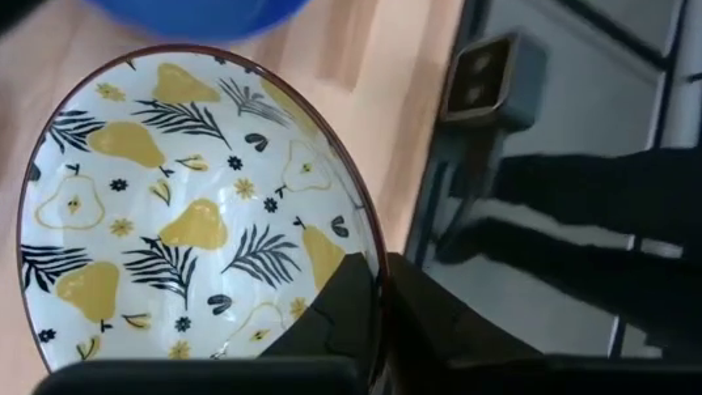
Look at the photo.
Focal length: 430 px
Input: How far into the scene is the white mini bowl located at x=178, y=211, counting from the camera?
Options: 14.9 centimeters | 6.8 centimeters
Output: 14.9 centimeters
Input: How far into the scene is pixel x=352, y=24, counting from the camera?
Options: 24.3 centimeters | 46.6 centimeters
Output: 24.3 centimeters
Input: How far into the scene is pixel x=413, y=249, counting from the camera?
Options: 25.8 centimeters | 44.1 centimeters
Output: 25.8 centimeters
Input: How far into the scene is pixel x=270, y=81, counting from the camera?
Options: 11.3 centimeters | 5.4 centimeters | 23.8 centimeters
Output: 11.3 centimeters
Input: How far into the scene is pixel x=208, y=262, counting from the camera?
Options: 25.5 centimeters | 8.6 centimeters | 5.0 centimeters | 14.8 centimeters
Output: 14.8 centimeters
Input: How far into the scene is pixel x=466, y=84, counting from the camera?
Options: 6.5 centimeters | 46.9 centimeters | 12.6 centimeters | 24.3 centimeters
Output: 24.3 centimeters
